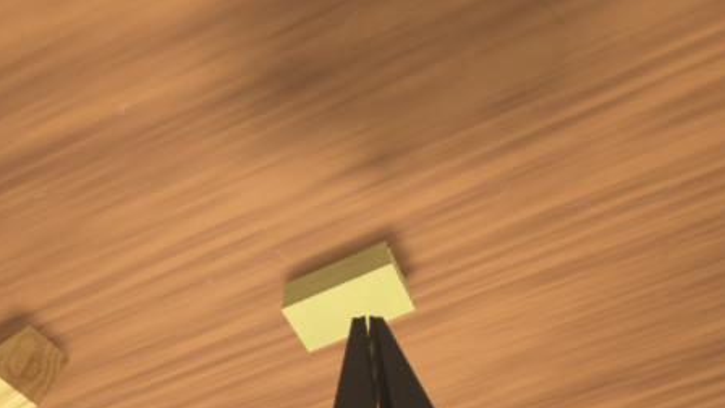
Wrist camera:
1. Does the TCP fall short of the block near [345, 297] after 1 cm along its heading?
yes
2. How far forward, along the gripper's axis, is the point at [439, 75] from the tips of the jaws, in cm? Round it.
5 cm
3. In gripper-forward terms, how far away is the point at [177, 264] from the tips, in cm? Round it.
5 cm
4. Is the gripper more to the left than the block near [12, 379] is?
no
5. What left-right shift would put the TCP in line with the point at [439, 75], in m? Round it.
0.03 m to the right
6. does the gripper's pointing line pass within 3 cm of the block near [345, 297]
yes
